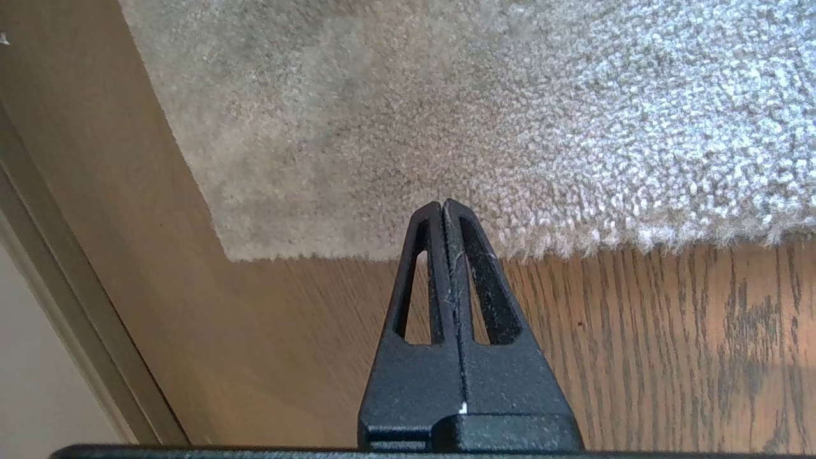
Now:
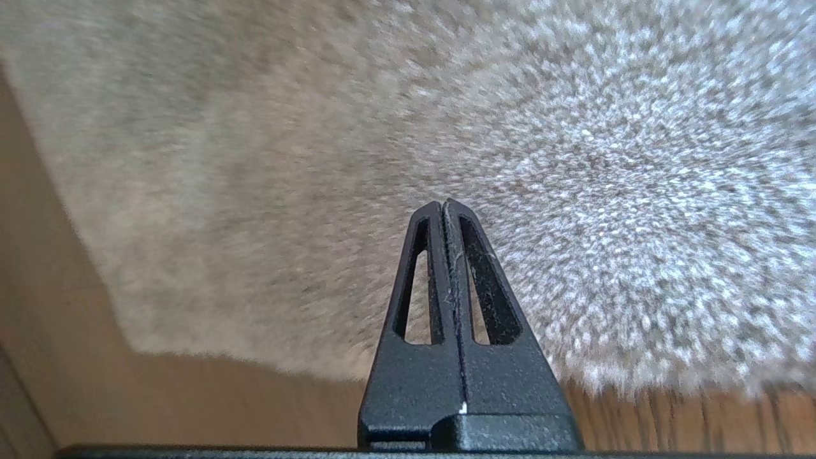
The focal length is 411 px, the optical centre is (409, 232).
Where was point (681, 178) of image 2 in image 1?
[731, 72]
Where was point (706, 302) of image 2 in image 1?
[743, 167]
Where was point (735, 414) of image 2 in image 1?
[758, 263]
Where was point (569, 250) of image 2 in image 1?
[633, 137]
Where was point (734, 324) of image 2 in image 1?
[764, 183]
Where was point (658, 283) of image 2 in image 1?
[706, 154]
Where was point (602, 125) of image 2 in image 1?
[670, 30]
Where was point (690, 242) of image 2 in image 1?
[733, 121]
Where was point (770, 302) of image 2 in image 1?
[794, 163]
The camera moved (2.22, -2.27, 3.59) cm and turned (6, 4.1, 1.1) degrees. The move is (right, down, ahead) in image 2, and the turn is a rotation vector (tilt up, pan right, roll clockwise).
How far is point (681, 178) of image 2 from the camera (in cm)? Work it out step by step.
Match in image 1: (731, 72)
Lens distortion: small
With the camera's turn undone = (731, 72) rotated by (-6, -4.1, -1.1) degrees = (674, 121)
Parallax in y = 121 - 178 = -57 px
Pixels from centre = 121 - 232 = -111 px
Depth = (focal length × move down - pixels from centre × move ahead) / parallax = (411 × (-2.27) - (-111) × 3.59) / (-57) = (-932.97 - (-398.49)) / (-57) = -534.48 / (-57) = 9.4 cm
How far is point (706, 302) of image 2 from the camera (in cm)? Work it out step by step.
Match in image 1: (743, 167)
Lens distortion: small
With the camera's turn undone = (743, 167) rotated by (-6, -4.1, -1.1) degrees = (693, 207)
Parallax in y = 207 - 302 = -95 px
Pixels from centre = 207 - 232 = -25 px
Depth = (focal length × move down - pixels from centre × move ahead) / parallax = (411 × (-2.27) - (-25) × 3.59) / (-95) = (-932.97 - (-89.75)) / (-95) = -843.22 / (-95) = 8.9 cm
